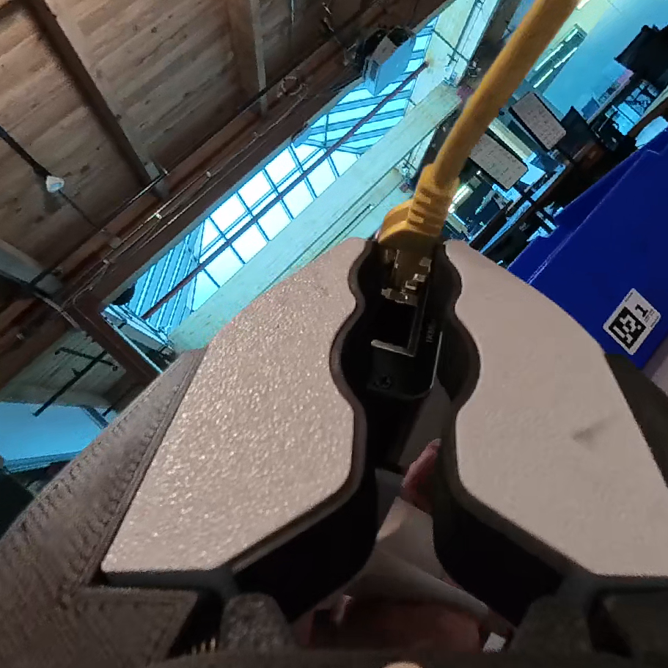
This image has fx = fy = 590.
From the camera's point of view, is the surface at x=134, y=573 or the surface at x=253, y=355 farther away?
the surface at x=253, y=355
Please tell me the depth of the surface at x=628, y=532 as seen from the camera. [cm] Roughly is fine. Say it as you would aloud.
seven centimetres
Is it the surface at x=468, y=440 or the surface at x=652, y=331 that's closer to the camera?
the surface at x=468, y=440
